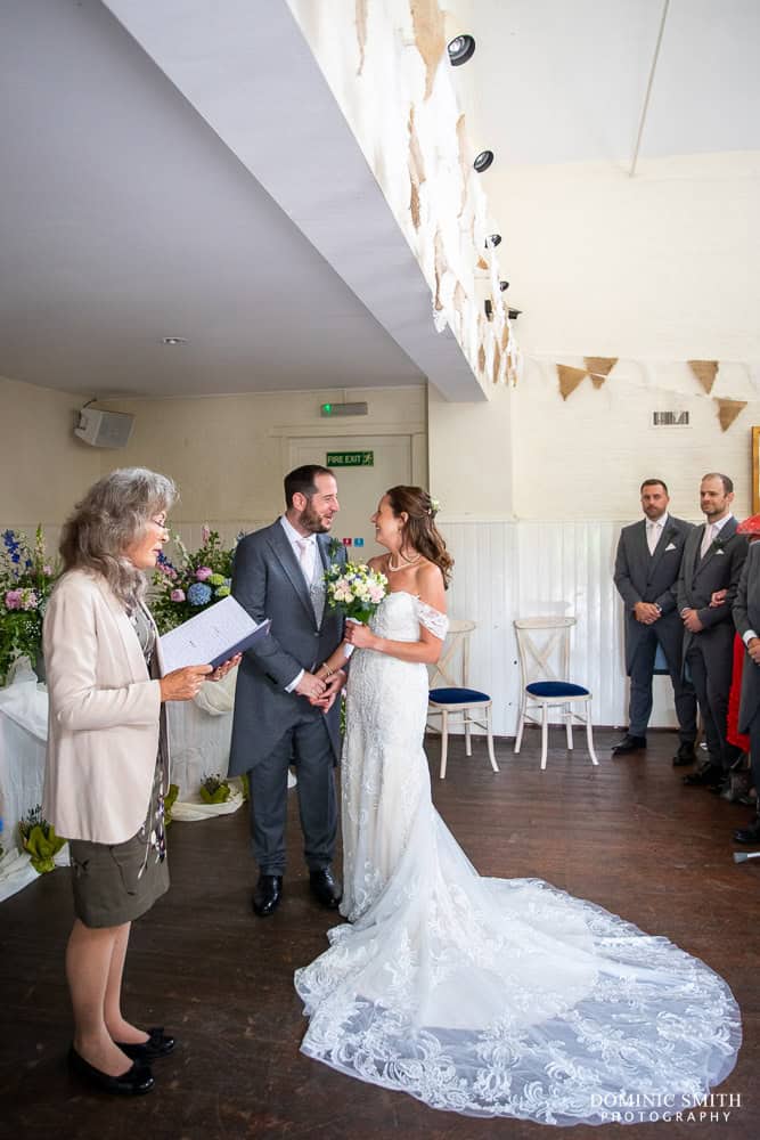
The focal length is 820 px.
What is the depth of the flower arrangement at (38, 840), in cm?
385.4
